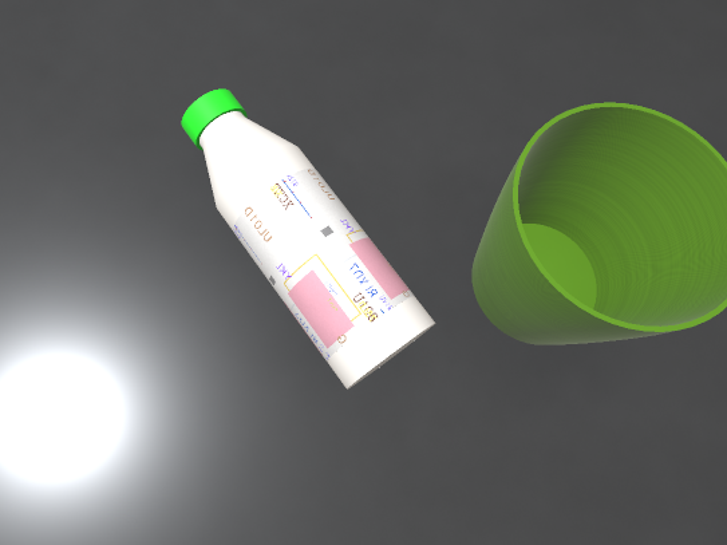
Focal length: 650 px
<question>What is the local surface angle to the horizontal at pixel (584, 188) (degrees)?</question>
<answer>81</answer>
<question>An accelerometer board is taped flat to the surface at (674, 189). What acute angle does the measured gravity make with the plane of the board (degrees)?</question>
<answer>7</answer>
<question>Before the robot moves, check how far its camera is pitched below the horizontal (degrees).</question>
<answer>71</answer>
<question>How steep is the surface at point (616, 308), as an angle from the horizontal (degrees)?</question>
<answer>80</answer>
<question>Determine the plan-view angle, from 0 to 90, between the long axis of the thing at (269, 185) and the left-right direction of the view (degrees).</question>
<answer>53</answer>
